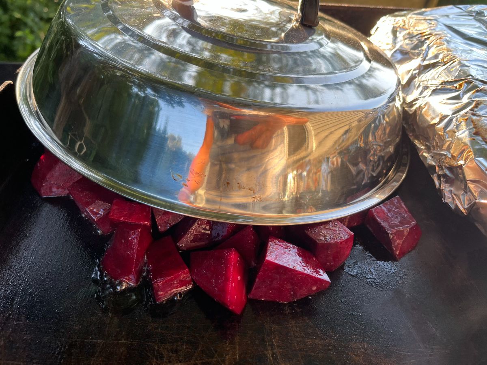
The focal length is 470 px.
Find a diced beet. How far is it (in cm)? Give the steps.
Location: (287, 273)
Opposite edges: (257, 273), (325, 272)
Size in pixels = √((325 - 257)² + (273 - 272)²) = 68 px
Physical size ≈ 4.0 cm
Distance = focal length × physical size / size in pixels = 470 × 4.0 / 68 = 27.6 cm
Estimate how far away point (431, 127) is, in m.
0.329
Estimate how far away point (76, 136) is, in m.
0.276
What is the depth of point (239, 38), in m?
0.283
